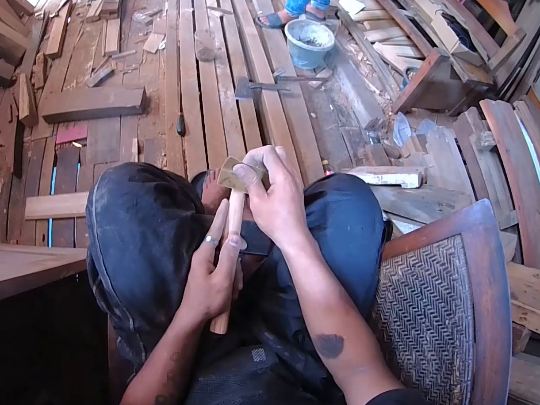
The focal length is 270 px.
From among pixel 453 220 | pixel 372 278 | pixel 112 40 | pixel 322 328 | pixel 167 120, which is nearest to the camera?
pixel 453 220

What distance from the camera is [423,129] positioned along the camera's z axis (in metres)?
1.427

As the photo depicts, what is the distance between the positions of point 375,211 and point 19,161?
5.145ft

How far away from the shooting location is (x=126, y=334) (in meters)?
0.339

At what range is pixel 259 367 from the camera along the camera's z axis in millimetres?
365

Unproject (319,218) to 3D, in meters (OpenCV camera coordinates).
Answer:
(0.076, 0.025, 0.410)

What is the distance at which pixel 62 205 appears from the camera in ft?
3.060

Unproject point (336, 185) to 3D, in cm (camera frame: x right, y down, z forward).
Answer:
(10.6, -2.5, 42.2)

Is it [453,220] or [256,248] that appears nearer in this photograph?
[453,220]

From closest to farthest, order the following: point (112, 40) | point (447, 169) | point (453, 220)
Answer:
point (453, 220) < point (447, 169) < point (112, 40)

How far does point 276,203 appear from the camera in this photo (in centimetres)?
35.1

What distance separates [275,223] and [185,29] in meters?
1.388

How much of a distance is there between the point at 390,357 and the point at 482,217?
0.277 m

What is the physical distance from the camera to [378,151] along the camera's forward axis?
1.267 metres

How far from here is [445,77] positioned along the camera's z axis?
3.822 ft

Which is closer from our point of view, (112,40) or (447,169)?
(447,169)

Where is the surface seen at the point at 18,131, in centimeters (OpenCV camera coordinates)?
(-137.6, -35.4, 97.5)

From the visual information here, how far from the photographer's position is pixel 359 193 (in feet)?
1.374

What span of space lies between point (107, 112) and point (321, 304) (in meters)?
1.280

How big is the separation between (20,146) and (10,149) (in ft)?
0.314

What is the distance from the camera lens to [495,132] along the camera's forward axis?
625mm

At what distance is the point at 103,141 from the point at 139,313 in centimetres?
105.9

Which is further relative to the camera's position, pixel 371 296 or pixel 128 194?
pixel 371 296
